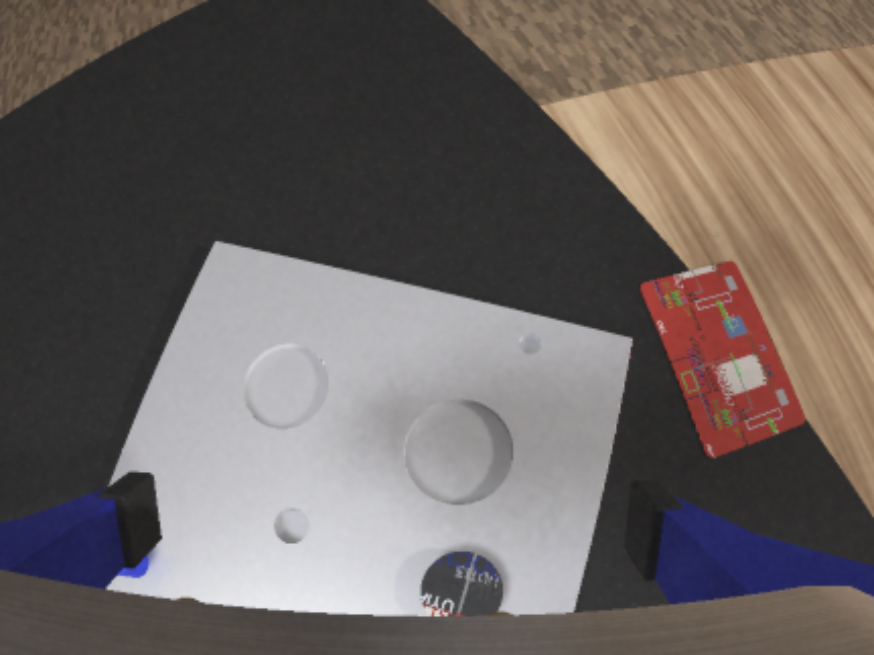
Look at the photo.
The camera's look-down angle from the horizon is 65°.
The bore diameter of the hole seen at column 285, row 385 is 38 mm.
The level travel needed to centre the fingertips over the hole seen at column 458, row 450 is 43 mm.
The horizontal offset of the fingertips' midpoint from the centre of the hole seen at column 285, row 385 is 91 mm.
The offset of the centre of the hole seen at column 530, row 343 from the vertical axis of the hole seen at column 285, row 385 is 104 mm.
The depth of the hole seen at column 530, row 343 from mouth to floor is 4 mm.
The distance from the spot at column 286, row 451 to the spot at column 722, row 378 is 189 mm.
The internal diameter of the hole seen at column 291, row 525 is 14 mm.
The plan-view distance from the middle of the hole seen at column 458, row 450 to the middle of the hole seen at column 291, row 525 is 72 mm.
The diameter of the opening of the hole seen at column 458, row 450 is 43 mm.
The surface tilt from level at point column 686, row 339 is 0°.
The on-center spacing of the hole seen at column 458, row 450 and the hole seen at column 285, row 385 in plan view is 78 mm.
